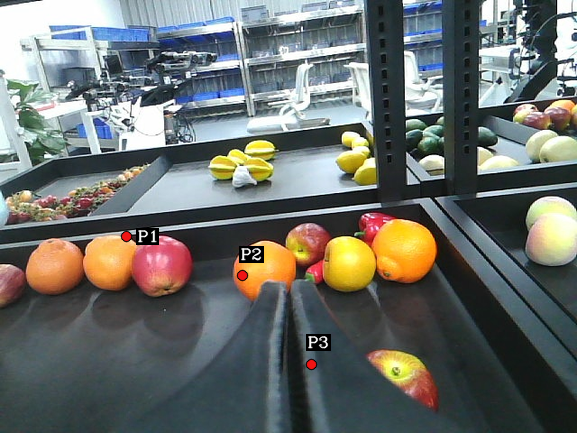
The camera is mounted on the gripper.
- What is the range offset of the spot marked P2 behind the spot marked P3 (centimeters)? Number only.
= 57.3
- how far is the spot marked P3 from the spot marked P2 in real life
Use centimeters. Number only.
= 58.3
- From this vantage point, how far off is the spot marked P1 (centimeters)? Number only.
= 83.3
